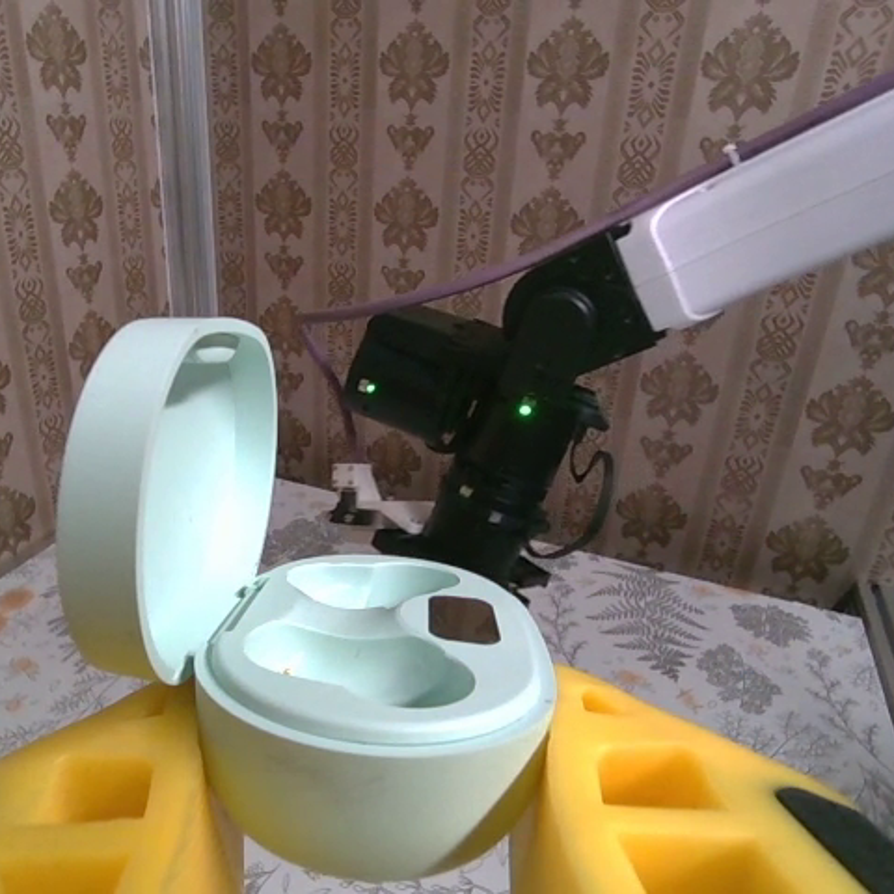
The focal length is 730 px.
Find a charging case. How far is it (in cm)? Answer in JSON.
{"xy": [349, 755], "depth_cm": 6.1}
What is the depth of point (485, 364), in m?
0.382
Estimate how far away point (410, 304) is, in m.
0.398
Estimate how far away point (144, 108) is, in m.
0.745
